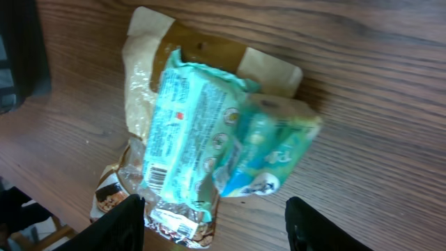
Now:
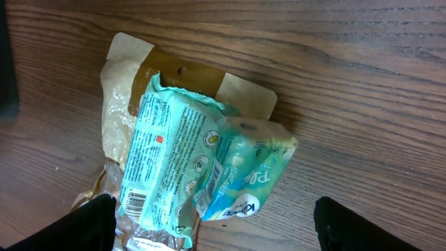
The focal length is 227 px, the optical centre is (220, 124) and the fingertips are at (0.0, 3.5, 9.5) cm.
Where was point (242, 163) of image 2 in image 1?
[262, 142]
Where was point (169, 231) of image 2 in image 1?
[189, 204]
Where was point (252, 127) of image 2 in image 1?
[274, 105]
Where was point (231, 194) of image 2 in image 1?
[250, 172]
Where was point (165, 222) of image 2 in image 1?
[185, 196]
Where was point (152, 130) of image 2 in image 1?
[172, 106]
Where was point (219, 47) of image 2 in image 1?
[242, 20]
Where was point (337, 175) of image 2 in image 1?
[365, 158]
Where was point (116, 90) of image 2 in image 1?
[138, 67]
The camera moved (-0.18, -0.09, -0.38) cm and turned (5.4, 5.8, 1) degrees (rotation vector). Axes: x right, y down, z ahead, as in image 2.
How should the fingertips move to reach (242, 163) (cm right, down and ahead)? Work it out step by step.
In image 1: (262, 142)
Lens distortion: small
With the camera's turn undone = (262, 142) rotated by (-5.4, -5.8, -1) degrees = (239, 163)
Shift in x = 239 - 242 = -3 px, too small to triangulate
Depth by eye: about 13.8 cm
Right of the camera = (x - centre x) * depth / focal length = (242 - 220) * 13.8 / 227 = 1.3 cm
Down from the camera = (y - centre y) * depth / focal length = (163 - 124) * 13.8 / 227 = 2.4 cm
Offset = (right, down, depth) - fingertips = (1.3, 2.4, 13.8) - (0.0, 3.5, 9.5) = (1.3, -1.1, 4.3) cm
Between the fingers? no
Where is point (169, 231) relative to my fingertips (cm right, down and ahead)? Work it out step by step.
In image 1: (189, 204)
Lens distortion: small
With the camera's turn undone = (189, 204) rotated by (-5.4, -5.8, -1) degrees = (165, 232)
Shift in x = 165 - 169 = -4 px, too small to triangulate
Depth by eye: about 17.4 cm
Right of the camera = (x - centre x) * depth / focal length = (169 - 220) * 17.4 / 227 = -3.9 cm
Down from the camera = (y - centre y) * depth / focal length = (231 - 124) * 17.4 / 227 = 8.2 cm
Offset = (right, down, depth) - fingertips = (-3.9, 8.2, 17.4) - (0.0, 3.5, 9.5) = (-3.9, 4.7, 7.9) cm
Between the fingers? no
